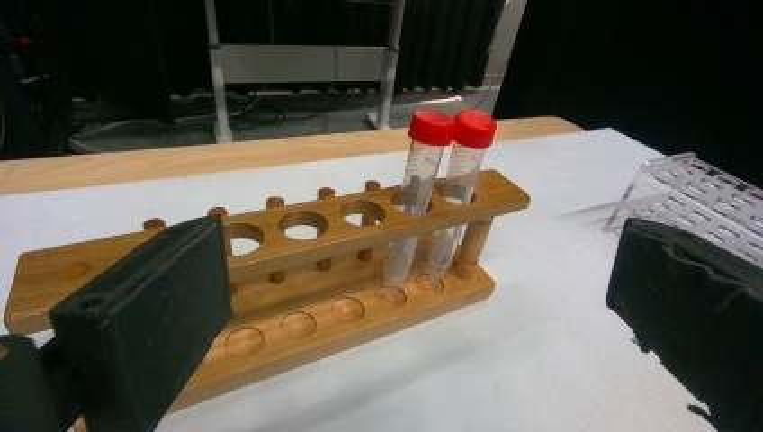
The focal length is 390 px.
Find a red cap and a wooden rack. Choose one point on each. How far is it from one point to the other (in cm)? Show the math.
Red cap: at (430, 130), depth ~ 18.0 cm
Wooden rack: at (315, 306), depth ~ 23.3 cm
Difference in the image plane ~ 11.2 cm
Depth difference = 23.3 - 18.0 = 5.3 cm
Distance = sqrt(difference in the image plane**2 + depth difference**2) = sqrt(11.2**2 + 5.3**2) = 12.4 cm
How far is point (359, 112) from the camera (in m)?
2.112
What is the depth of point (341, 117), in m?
2.023
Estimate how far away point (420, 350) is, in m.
0.236
